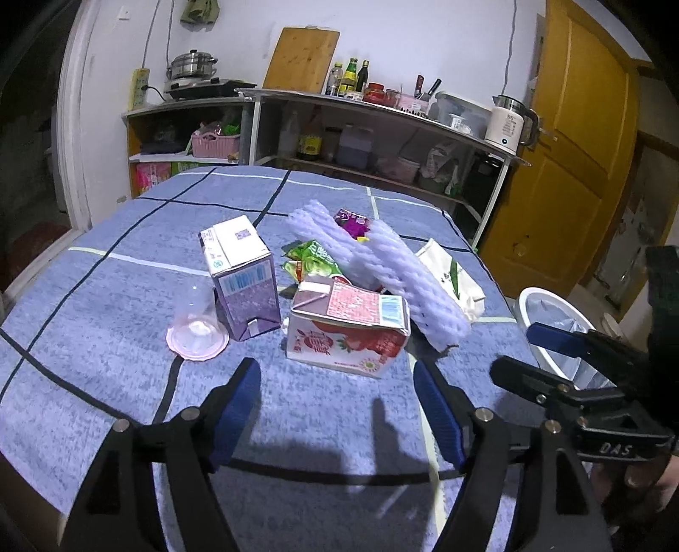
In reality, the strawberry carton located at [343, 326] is 7.0 centimetres wide.
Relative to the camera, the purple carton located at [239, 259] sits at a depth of 13.9 centimetres.
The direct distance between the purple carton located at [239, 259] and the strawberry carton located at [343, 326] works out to 7.1 centimetres.
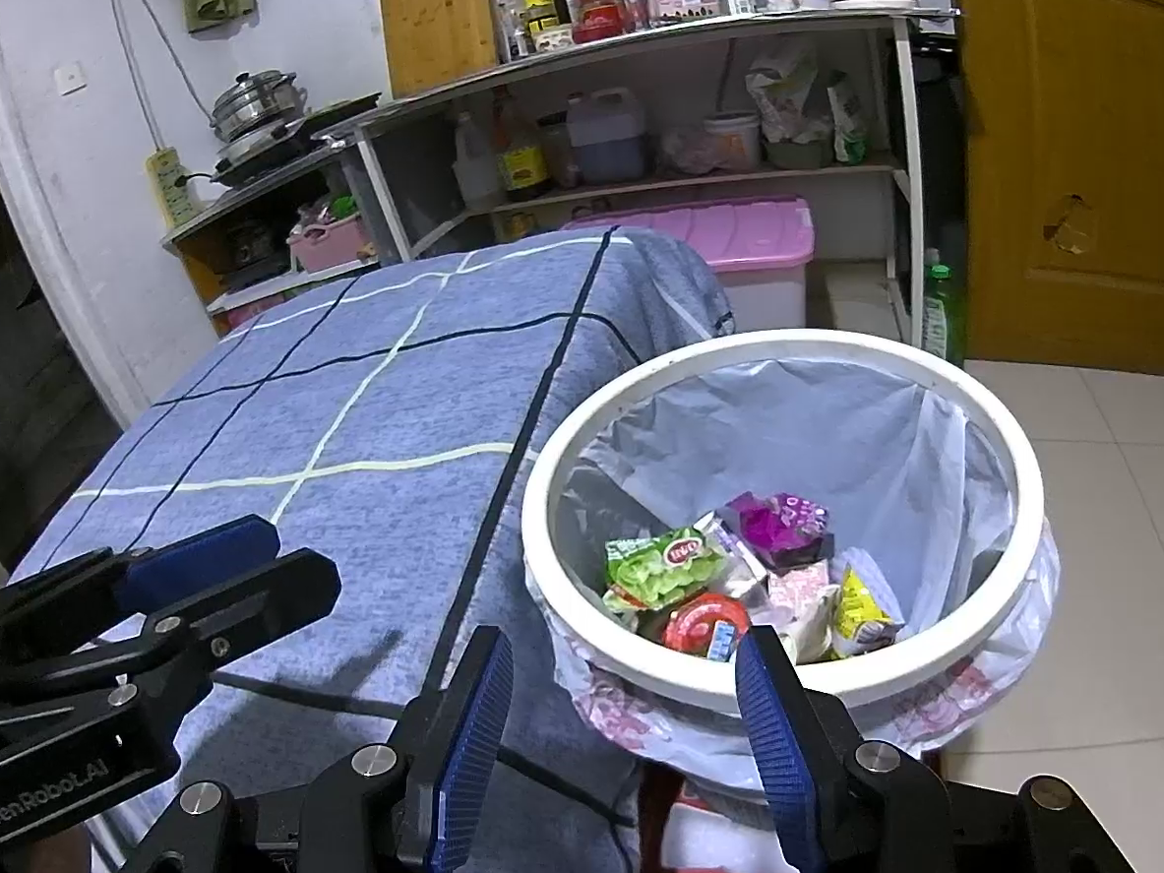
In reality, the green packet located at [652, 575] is 3.6 centimetres wide.
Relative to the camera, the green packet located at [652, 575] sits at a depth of 30.6 centimetres.
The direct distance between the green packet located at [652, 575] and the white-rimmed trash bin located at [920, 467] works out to 16.2 centimetres.
